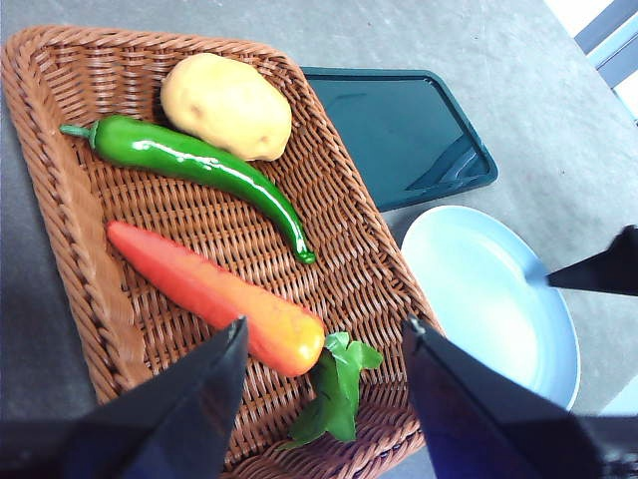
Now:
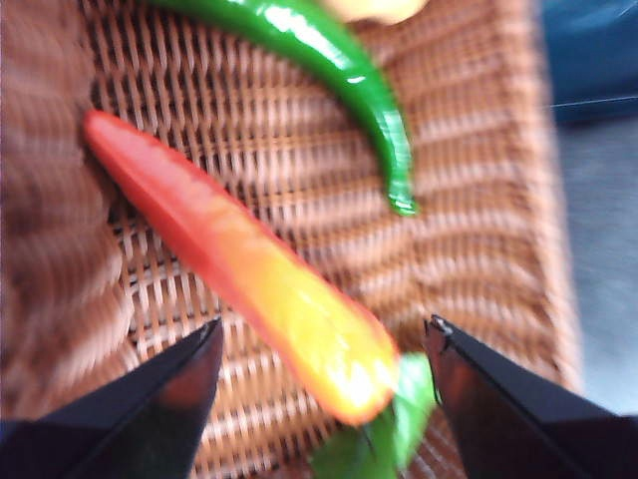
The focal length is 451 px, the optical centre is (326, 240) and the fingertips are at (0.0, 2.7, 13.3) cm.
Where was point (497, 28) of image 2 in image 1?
[330, 149]
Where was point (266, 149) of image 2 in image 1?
[214, 238]
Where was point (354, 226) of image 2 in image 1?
[281, 276]
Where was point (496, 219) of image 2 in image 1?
[364, 246]
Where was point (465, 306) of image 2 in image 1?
[367, 309]
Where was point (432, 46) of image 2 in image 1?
[299, 167]
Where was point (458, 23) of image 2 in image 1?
[309, 152]
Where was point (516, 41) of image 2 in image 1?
[341, 152]
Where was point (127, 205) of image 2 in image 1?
[135, 277]
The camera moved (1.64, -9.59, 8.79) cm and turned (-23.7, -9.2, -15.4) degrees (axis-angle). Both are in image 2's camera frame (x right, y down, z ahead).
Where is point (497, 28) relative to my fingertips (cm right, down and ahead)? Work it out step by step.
Match in image 1: (330, 149)
Lens distortion: small
Corrected for the turn = (330, 149) rotated by (23.7, 9.2, 15.4) degrees = (470, -63)
Shift in y = -63 - 28 = -91 px
Pixels from centre = -63 - 240 = -303 px
Depth = (focal length × move down - pixels from centre × move ahead) / shift = (451 × (-9.59) - (-303) × 8.79) / (-91) = (-4325.09 - (-2663.37)) / (-91) = -1661.72 / (-91) = 18.3 cm
Right of the camera = (x - centre x) × depth / focal length = (497 - 326) × 18.3 / 451 = 6.9 cm
Down from the camera = (y - centre y) × depth / focal length = (28 - 240) × 18.3 / 451 = -8.6 cm
Offset = (right, down, depth) - fingertips = (6.9, -8.6, 18.3) - (0.0, 2.7, 13.3) = (6.9, -11.3, 5.0) cm
If I closed now, would that point be between the fingertips? no
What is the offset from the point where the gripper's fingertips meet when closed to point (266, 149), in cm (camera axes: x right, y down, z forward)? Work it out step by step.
Match in image 1: (214, 238)
Lens distortion: small
Corrected for the turn = (214, 238) rotated by (23.7, 9.2, 15.4) degrees = (313, 21)
Shift in y = 21 - 149 = -128 px
Pixels from centre = 21 - 240 = -219 px
Depth = (focal length × move down - pixels from centre × move ahead) / shift = (451 × (-9.59) - (-219) × 8.79) / (-128) = (-4325.09 - (-1925.01)) / (-128) = -2400.08 / (-128) = 18.8 cm
Right of the camera = (x - centre x) × depth / focal length = (266 - 326) × 18.8 / 451 = -2.5 cm
Down from the camera = (y - centre y) × depth / focal length = (149 - 240) × 18.8 / 451 = -3.8 cm
Offset = (right, down, depth) - fingertips = (-2.5, -3.8, 18.8) - (0.0, 2.7, 13.3) = (-2.5, -6.5, 5.5) cm
If I closed now, would that point be between the fingertips? no
